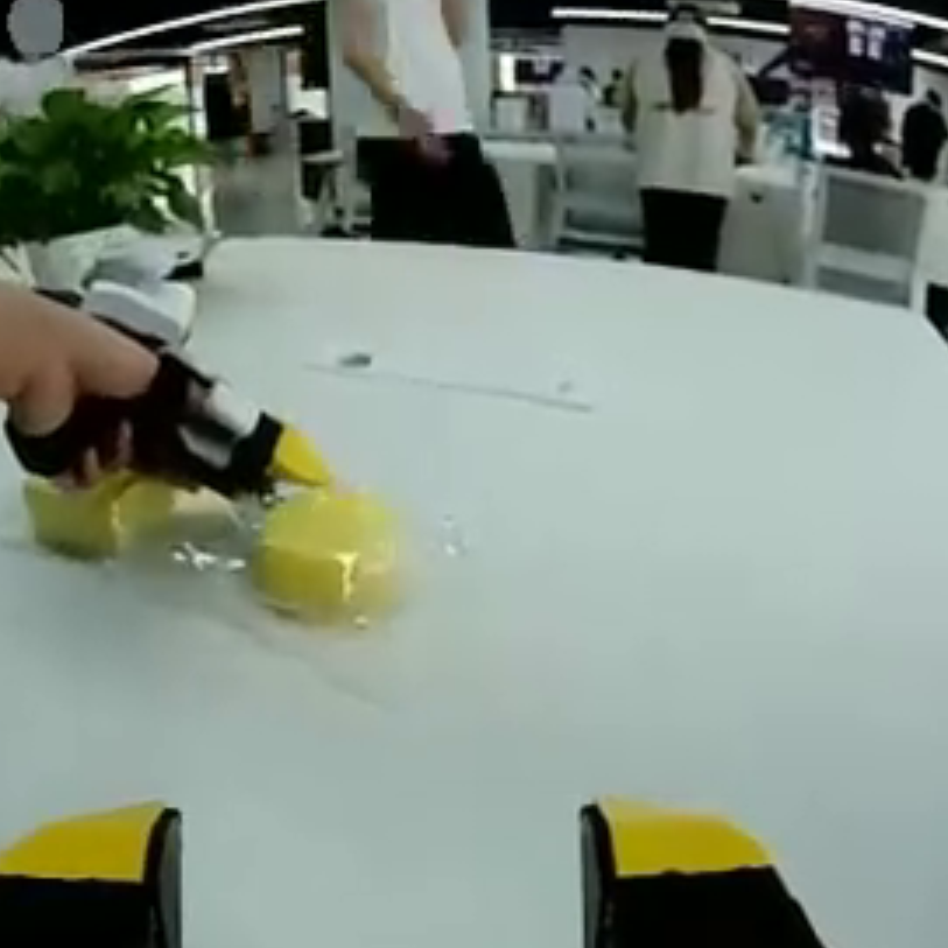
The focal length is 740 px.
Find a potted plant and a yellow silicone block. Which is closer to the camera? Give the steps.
Potted plant: pixel (71, 169), depth: about 80.3 cm
Yellow silicone block: pixel (327, 561), depth: about 39.0 cm
Depths: 39.0 < 80.3
Closer: yellow silicone block
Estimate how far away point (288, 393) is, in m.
0.677
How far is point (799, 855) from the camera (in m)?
0.237
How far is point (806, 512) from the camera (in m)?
0.456
